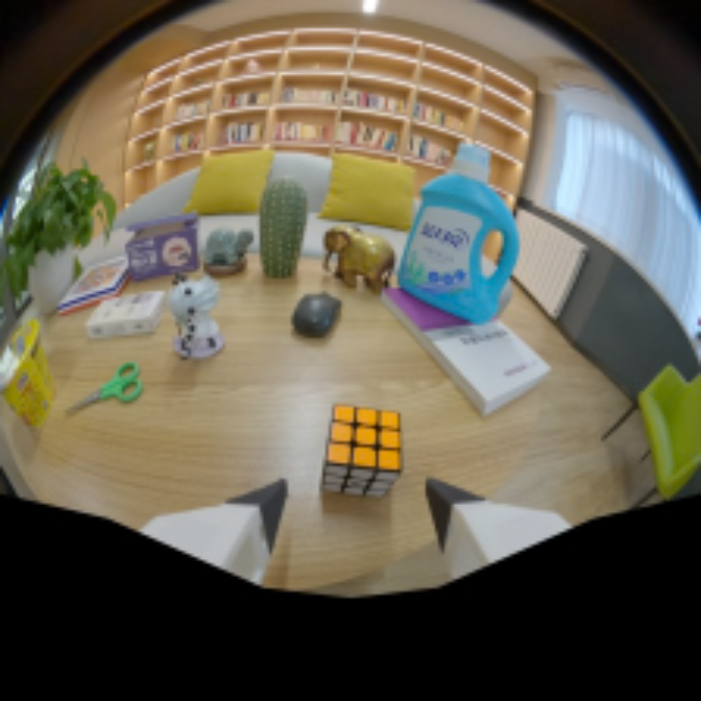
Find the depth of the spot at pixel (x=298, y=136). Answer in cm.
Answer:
Around 182.5 cm.
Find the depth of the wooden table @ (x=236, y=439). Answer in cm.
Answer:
Around 22.5 cm.
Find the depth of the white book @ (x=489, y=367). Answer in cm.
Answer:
Around 32.9 cm.
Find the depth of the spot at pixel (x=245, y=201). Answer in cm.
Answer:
Around 102.6 cm.
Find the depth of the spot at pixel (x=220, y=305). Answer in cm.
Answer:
Around 38.4 cm.
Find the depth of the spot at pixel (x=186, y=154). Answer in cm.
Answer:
Around 166.7 cm.
